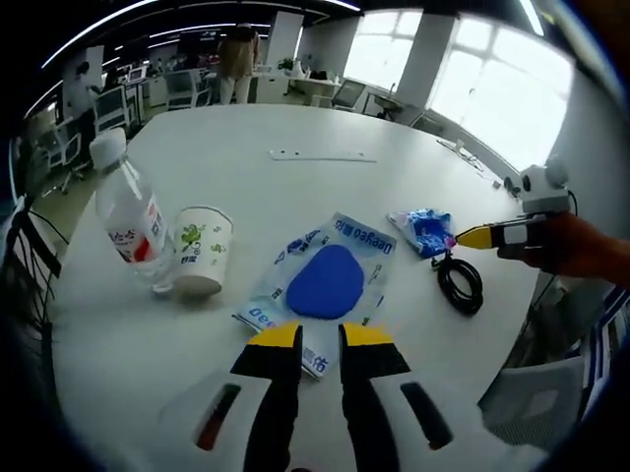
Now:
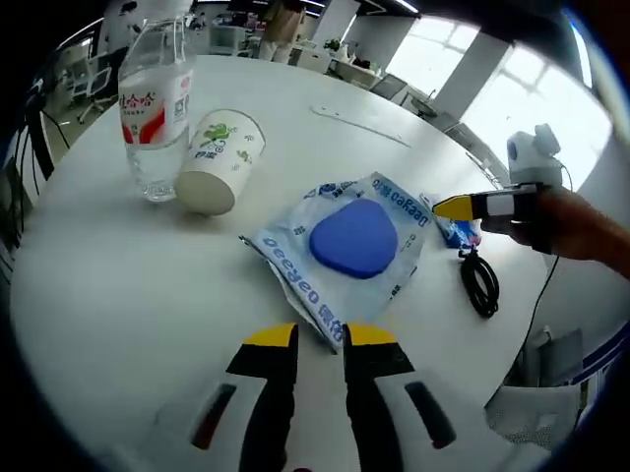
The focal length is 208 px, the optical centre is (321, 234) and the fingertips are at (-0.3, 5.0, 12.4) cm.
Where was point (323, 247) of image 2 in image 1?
[298, 302]
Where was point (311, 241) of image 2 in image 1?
[288, 299]
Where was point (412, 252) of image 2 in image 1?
[380, 281]
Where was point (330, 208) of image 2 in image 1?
[300, 264]
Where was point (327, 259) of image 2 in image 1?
[304, 310]
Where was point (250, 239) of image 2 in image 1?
[239, 314]
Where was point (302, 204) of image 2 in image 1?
[275, 269]
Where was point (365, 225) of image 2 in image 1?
[332, 270]
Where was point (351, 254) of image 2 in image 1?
[323, 300]
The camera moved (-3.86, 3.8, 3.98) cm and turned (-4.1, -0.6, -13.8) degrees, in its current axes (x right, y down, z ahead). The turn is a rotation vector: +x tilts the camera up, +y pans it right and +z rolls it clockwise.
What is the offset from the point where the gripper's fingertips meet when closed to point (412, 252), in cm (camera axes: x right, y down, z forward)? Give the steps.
Same point in image 1: (380, 281)
Lens distortion: too large to triangulate
Depth by eye ≈ 21.3 cm
Right of the camera ≈ 10.1 cm
Down from the camera ≈ 2.0 cm
Offset = (right, down, depth) - fingertips = (10.1, 2.0, 21.3) - (-0.3, 5.0, 12.4) = (10.4, -3.0, 8.9) cm
Is that point where the fingertips would close? no
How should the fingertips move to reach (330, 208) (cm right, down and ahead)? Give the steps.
Same point in image 1: (300, 264)
Lens distortion: small
Without the rotation = (300, 264) rotated by (4.1, 0.6, 13.8) degrees = (298, 244)
Disparity in y = 244 - 208 = 36 px
Pixels from centre = 244 - 234 = 10 px
Depth = (focal length * move down - pixels from centre * move ahead) / disparity = (208 * 3.8 - 10 * 3.98) / 36 = (790.4 - 39.8) / 36 = 750.6 / 36 = 20.9 cm
Right of the camera = (x - centre x) * depth / focal length = (330 - 321) * 20.9 / 208 = 0.9 cm
Down from the camera = (y - centre y) * depth / focal length = (208 - 234) * 20.9 / 208 = -2.6 cm
Offset = (right, down, depth) - fingertips = (0.9, -2.6, 20.9) - (-0.3, 5.0, 12.4) = (1.2, -7.6, 8.5) cm
Is that point where the fingertips would close? no
